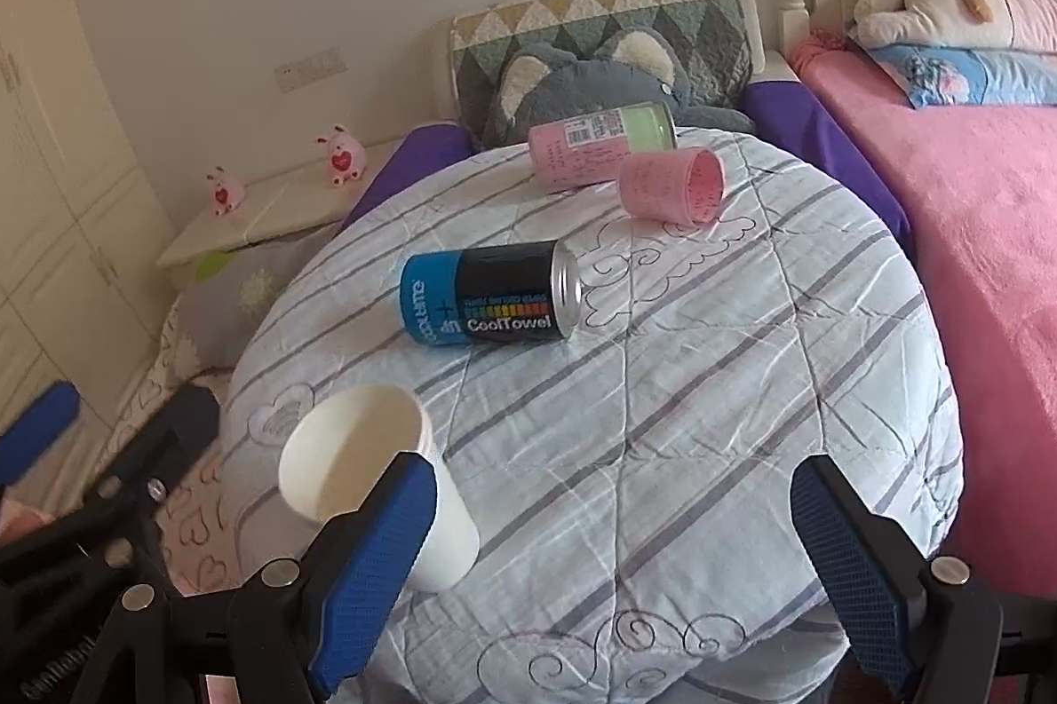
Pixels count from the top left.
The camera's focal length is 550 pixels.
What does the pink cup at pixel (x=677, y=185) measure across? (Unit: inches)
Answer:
About 2.2 in.
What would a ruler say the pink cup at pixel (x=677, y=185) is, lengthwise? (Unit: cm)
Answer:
About 8.6 cm.
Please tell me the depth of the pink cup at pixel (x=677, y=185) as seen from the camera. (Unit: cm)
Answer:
About 40.4 cm.
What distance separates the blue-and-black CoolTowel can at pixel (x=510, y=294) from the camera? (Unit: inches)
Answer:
About 13.2 in.
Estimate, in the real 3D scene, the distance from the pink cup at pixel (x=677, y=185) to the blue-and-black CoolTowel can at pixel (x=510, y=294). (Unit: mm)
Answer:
About 157 mm.
